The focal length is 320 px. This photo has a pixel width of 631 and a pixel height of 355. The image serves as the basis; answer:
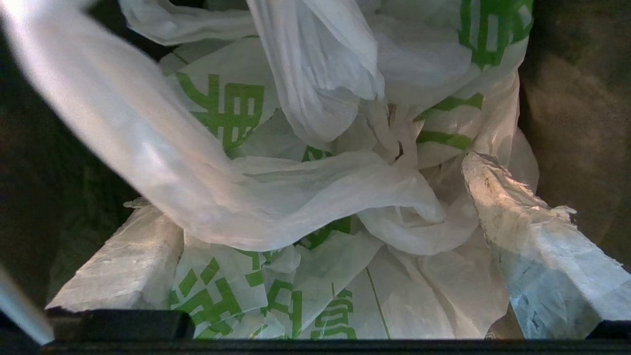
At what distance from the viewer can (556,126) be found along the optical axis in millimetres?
147

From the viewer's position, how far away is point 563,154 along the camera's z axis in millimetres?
147

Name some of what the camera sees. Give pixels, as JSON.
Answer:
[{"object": "crumpled trash bag", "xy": [315, 206]}]

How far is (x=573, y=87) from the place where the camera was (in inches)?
5.31
